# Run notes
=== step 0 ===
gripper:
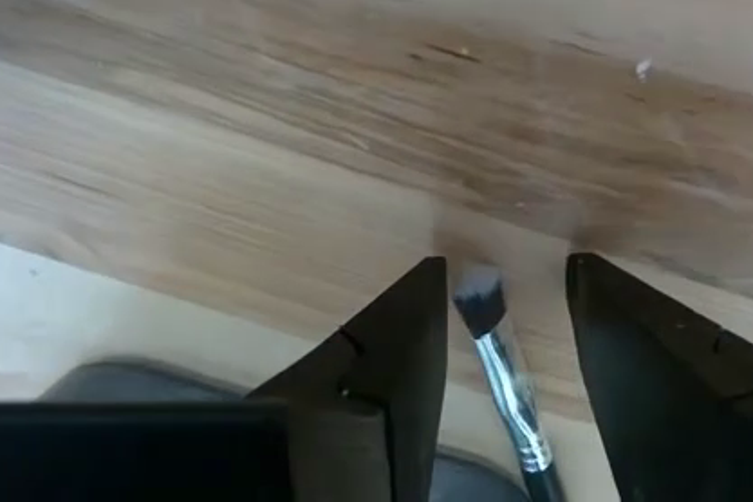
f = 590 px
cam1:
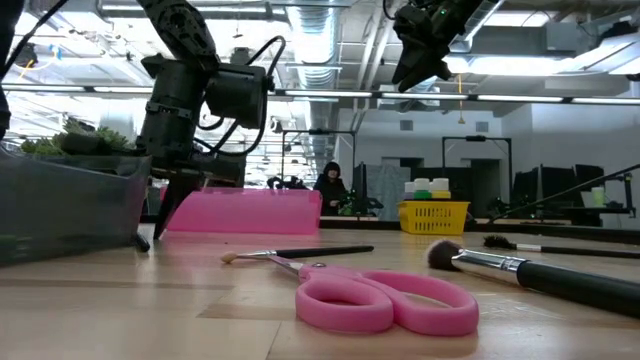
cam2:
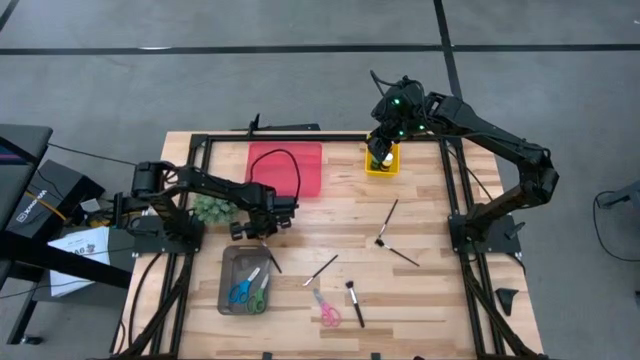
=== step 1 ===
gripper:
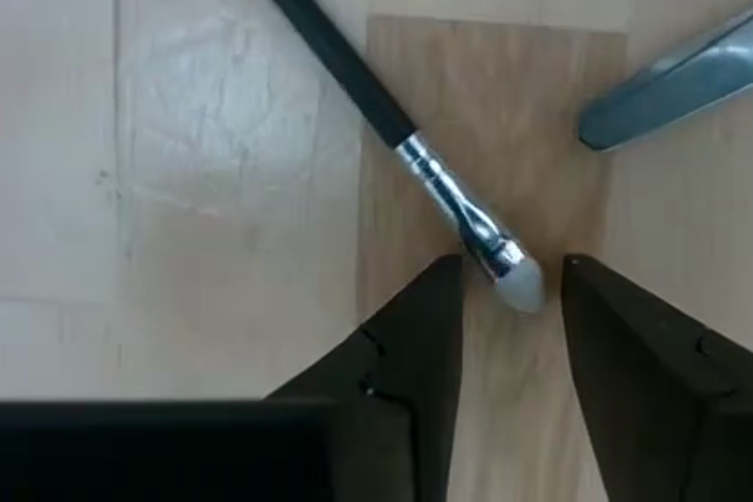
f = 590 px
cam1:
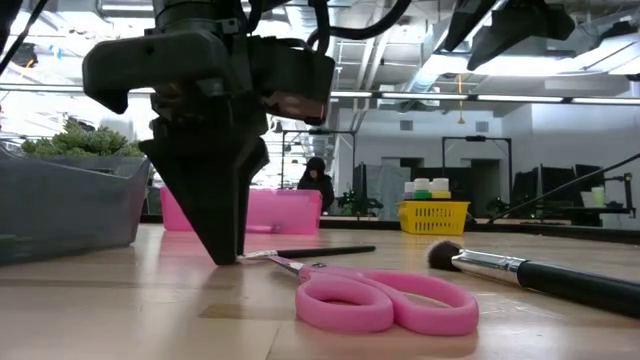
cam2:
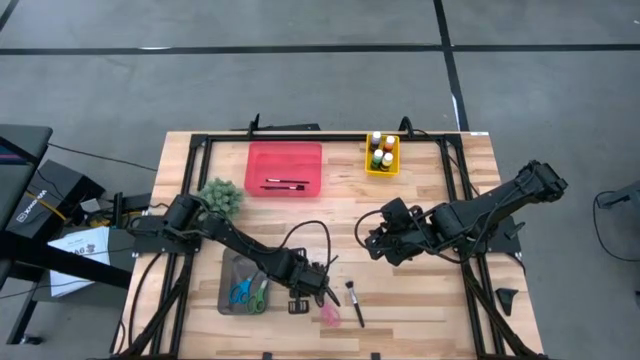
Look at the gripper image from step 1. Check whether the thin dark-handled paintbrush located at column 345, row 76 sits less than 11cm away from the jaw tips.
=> yes
